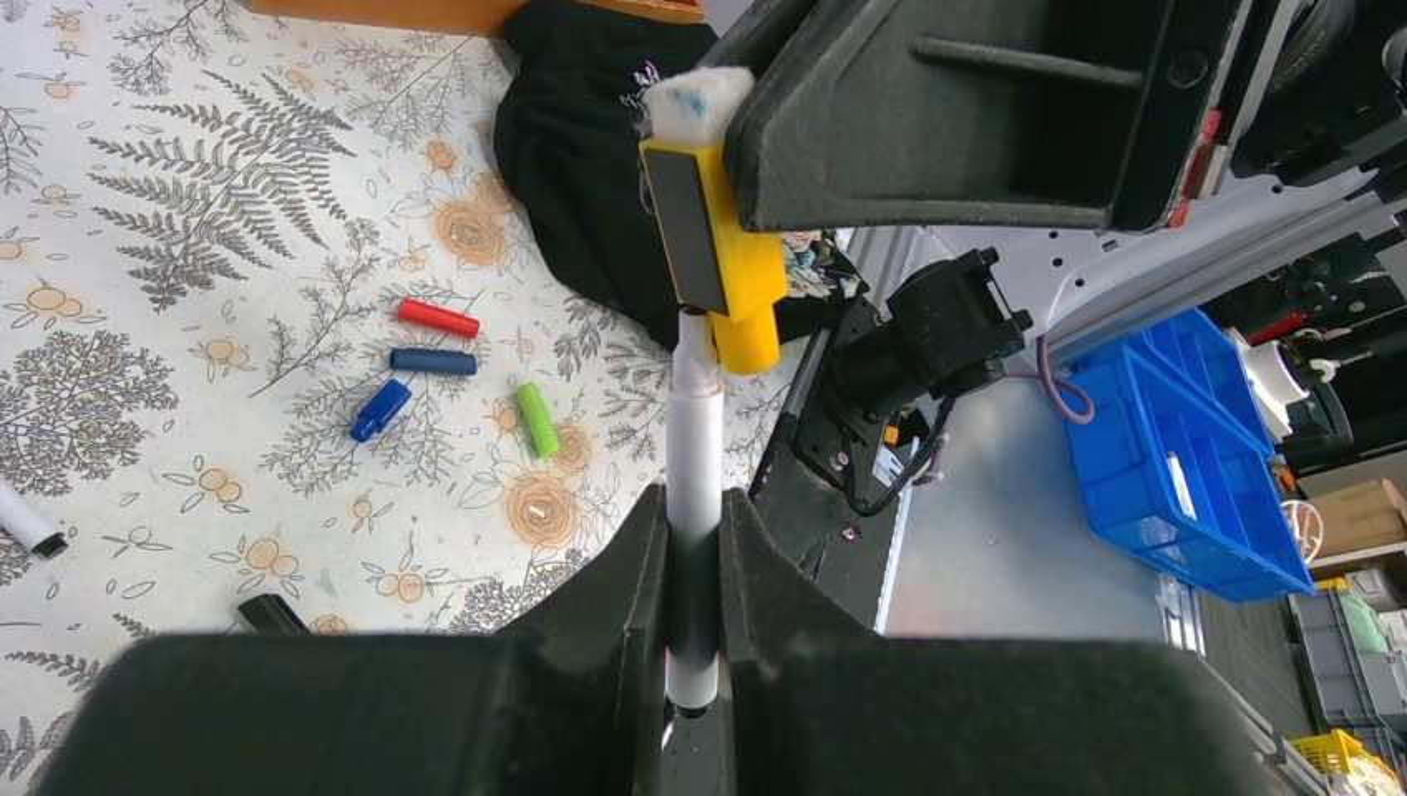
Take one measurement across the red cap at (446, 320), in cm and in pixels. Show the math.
True size ≈ 4.0 cm
Endpoints: (400, 307), (478, 330)
Size in pixels = sqrt((478 - 400)^2 + (330 - 307)^2) = 81 px
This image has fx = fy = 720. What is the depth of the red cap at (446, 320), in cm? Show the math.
Depth = focal length * true size / size in pixels = 720 * 4.0 / 81 = 35.6 cm
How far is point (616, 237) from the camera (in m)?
0.44
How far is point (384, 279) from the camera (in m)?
0.38
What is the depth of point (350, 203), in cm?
38.3
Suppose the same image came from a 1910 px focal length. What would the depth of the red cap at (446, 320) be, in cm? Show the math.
Depth = focal length * true size / size in pixels = 1910 * 4.0 / 81 = 94.3 cm
